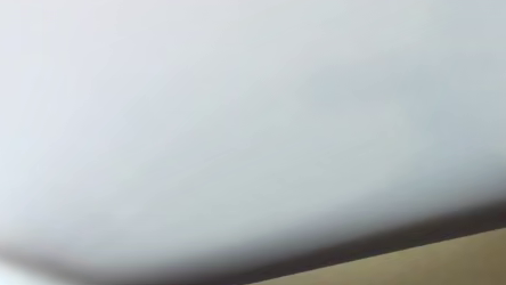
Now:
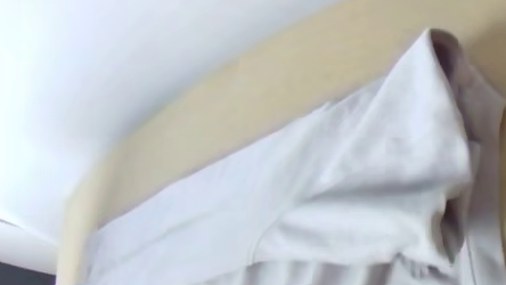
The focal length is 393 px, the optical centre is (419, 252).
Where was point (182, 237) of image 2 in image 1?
out of view
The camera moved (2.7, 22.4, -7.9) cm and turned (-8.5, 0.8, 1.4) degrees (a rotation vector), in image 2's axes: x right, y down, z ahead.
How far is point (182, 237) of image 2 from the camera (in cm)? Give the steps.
In image 1: out of view, so can't triangulate
Depth ≈ 34.0 cm
